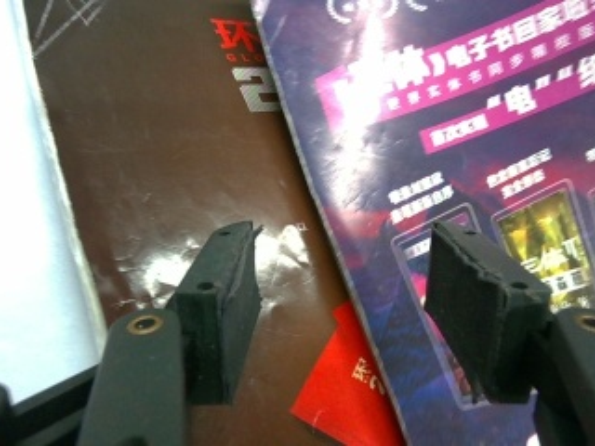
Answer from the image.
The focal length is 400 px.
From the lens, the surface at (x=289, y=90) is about 16 centimetres away.
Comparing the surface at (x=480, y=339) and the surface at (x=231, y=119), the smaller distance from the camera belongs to the surface at (x=480, y=339).
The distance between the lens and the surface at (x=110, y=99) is 13 centimetres.
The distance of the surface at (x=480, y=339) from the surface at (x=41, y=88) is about 13 centimetres.
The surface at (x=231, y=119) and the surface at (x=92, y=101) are 5 centimetres apart.
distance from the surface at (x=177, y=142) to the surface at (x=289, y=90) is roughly 5 centimetres
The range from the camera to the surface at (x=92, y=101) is 13 centimetres.
